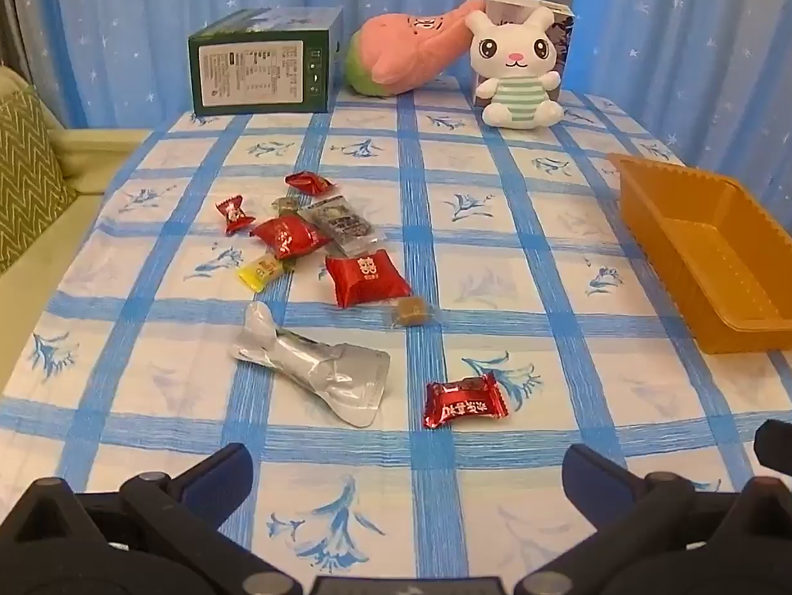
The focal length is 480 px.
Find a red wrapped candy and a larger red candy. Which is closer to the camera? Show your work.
Red wrapped candy: pixel (464, 401), depth ≈ 30.5 cm
Larger red candy: pixel (290, 236), depth ≈ 38.6 cm
Depths: 30.5 < 38.6
Closer: red wrapped candy
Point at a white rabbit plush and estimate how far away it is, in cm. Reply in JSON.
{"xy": [517, 72], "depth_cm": 58.1}
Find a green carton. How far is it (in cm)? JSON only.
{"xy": [265, 62], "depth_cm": 56.6}
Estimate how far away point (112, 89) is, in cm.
102.2
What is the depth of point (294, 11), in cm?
66.7
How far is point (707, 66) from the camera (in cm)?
72.2
